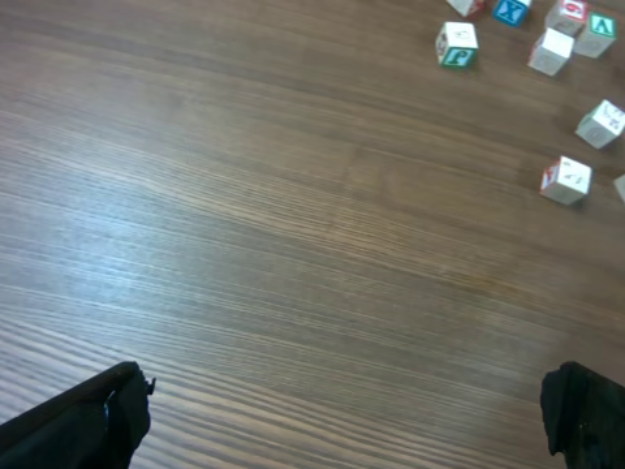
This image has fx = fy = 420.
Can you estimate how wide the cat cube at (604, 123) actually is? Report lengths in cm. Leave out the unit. 3.7
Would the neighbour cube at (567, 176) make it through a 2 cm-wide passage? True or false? false
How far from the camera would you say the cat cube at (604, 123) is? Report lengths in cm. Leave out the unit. 41.2
